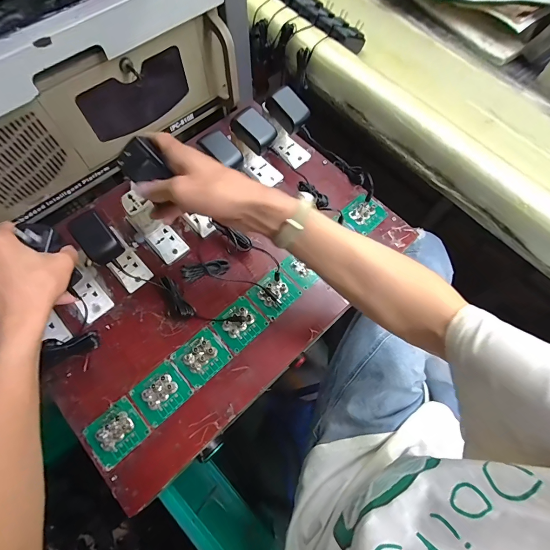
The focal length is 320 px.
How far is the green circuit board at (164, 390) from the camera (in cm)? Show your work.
Edges: (140, 411), (182, 376)
True size ≈ 7.5 cm
Size in pixels = √((182 − 140)² + (411 − 376)²) = 55 px
Depth = focal length × true size ÷ size in pixels = 320 × 7.5 ÷ 55 = 43.6 cm
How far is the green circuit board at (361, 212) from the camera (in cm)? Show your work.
Edges: (348, 228), (377, 201)
True size ≈ 6.8 cm
Size in pixels = √((377 − 348)² + (228 − 201)²) = 40 px
Depth = focal length × true size ÷ size in pixels = 320 × 6.8 ÷ 40 = 54.4 cm
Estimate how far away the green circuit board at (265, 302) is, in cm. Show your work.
Edges: (258, 307), (289, 278)
True size ≈ 6.6 cm
Size in pixels = √((289 − 258)² + (307 − 278)²) = 42 px
Depth = focal length × true size ÷ size in pixels = 320 × 6.6 ÷ 42 = 50.3 cm
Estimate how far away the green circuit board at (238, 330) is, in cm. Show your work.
Edges: (222, 340), (256, 309)
True size ≈ 6.8 cm
Size in pixels = √((256 − 222)² + (340 − 309)²) = 46 px
Depth = focal length × true size ÷ size in pixels = 320 × 6.8 ÷ 46 = 47.3 cm
